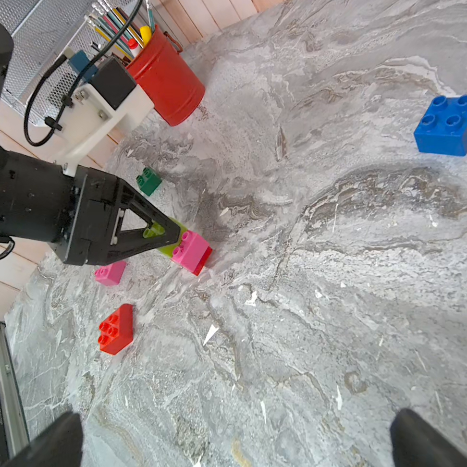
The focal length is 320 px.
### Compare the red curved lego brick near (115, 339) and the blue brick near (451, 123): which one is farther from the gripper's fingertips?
The red curved lego brick.

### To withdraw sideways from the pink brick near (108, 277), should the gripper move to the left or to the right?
Right.

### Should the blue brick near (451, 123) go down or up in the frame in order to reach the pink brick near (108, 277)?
Down.

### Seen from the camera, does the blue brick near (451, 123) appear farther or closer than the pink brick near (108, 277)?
Closer.

